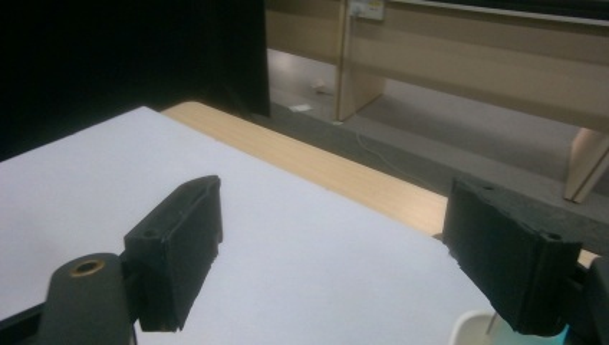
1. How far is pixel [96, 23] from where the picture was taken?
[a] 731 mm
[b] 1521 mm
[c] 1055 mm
[c]
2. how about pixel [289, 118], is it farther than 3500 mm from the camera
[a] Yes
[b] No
[b]
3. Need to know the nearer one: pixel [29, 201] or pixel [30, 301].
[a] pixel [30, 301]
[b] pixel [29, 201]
[a]
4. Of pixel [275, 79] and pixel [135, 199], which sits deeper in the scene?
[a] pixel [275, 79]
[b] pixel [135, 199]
[a]
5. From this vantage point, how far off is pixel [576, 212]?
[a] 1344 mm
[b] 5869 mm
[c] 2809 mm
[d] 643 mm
[a]
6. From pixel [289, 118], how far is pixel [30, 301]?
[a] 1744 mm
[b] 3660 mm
[a]
